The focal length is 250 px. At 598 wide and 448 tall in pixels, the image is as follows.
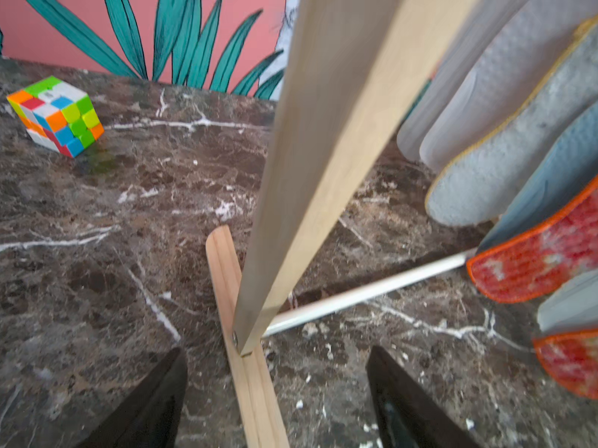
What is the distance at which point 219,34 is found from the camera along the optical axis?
393mm

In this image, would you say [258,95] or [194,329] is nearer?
[194,329]

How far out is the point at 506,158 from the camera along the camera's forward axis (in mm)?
259

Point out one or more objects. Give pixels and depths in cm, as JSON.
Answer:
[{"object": "colour cube", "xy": [55, 115], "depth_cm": 24.5}]

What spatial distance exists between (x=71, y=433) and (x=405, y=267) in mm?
348

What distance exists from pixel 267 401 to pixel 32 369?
186mm

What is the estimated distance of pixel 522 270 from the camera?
279mm

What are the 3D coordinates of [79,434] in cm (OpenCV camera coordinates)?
(-15.9, 14.2, 17.0)

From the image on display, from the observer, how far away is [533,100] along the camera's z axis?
0.734 feet

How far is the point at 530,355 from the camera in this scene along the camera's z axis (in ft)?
1.021

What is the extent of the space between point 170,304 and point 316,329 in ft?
0.475

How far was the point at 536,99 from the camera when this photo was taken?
0.222m

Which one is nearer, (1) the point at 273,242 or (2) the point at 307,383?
(1) the point at 273,242

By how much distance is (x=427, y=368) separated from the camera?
0.885 ft

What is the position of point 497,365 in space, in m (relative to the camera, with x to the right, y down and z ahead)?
(0.207, 0.139, 0.293)

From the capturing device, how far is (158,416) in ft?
0.241

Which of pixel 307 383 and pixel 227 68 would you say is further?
pixel 227 68

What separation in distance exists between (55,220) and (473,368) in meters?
0.460
